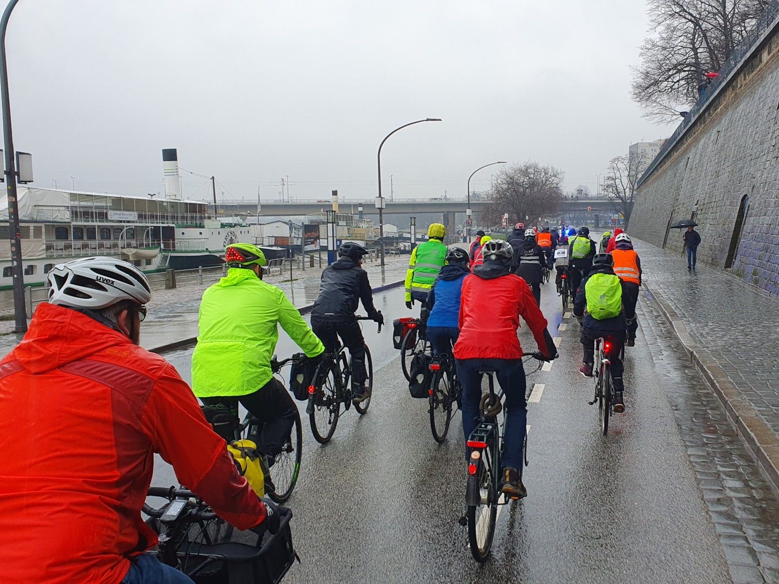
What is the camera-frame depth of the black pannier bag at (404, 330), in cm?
799.2
